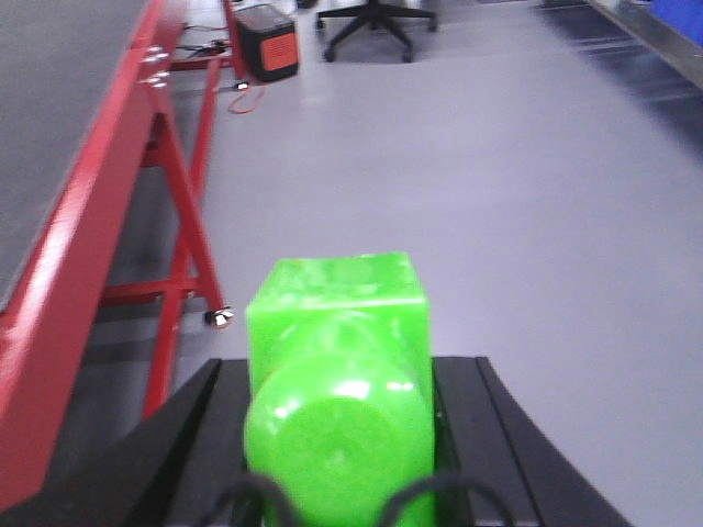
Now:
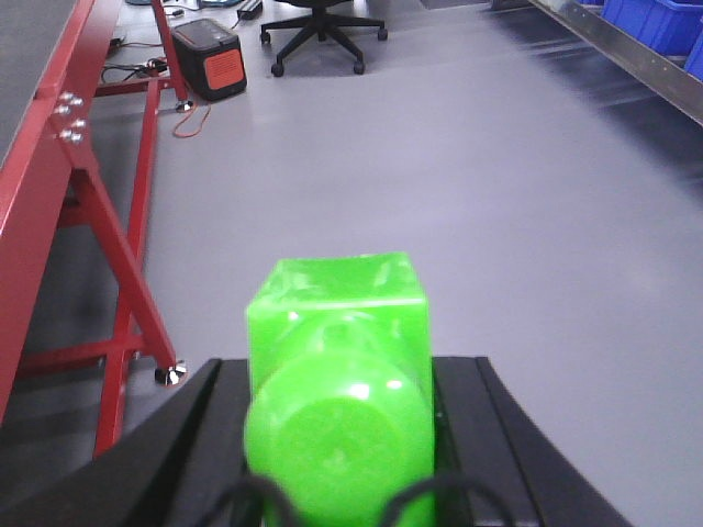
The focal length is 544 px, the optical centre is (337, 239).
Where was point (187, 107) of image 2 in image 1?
[243, 85]
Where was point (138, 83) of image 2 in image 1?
[201, 61]
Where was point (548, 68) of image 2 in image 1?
[595, 64]
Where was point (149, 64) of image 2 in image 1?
[211, 44]
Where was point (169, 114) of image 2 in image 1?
[227, 92]
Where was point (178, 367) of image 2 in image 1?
[225, 311]
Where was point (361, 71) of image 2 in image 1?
[410, 60]
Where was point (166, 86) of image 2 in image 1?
[226, 65]
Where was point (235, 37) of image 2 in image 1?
[292, 22]
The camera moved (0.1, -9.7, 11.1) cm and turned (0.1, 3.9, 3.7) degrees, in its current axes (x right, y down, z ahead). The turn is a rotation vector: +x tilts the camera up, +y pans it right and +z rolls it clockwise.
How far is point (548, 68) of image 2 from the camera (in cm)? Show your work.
Same point in image 1: (595, 64)
Lens distortion: small
Without the rotation = (595, 64) rotated by (-0.1, -3.9, -3.7) degrees = (540, 55)
Parallax in y = 55 − 68 = -13 px
Pixels from centre = 55 − 239 = -184 px
Depth = (focal length × move down − pixels from centre × move ahead) / parallax = (544 × (-9.7) − (-184) × 11.1) / (-13) = (-5276.8 − (-2042.4)) / (-13) = -3234.4 / (-13) = 248.8 cm
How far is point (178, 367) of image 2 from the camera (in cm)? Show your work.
Same point in image 1: (225, 311)
Lens distortion: small
Without the rotation = (225, 311) rotated by (-0.1, -3.9, -3.7) degrees = (191, 322)
Parallax in y = 322 − 367 = -45 px
Pixels from centre = 322 − 239 = 83 px
Depth = (focal length × move down − pixels from centre × move ahead) / parallax = (544 × (-9.7) − 83 × 11.1) / (-45) = (-5276.8 − 921.3) / (-45) = -6198.1 / (-45) = 137.7 cm
